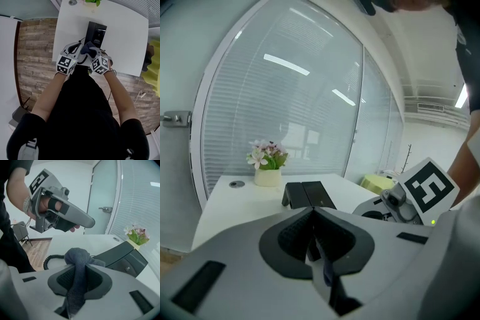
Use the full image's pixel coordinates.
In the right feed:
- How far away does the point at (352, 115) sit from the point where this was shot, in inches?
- 31.5 inches or so.
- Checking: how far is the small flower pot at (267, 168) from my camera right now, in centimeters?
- 36.4 centimeters, roughly.
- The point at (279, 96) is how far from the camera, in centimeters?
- Maybe 43.0 centimeters.
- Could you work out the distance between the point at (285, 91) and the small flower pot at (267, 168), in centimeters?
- Approximately 42.9 centimeters.
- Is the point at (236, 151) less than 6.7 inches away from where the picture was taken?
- No.
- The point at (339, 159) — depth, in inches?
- It's about 33.1 inches away.
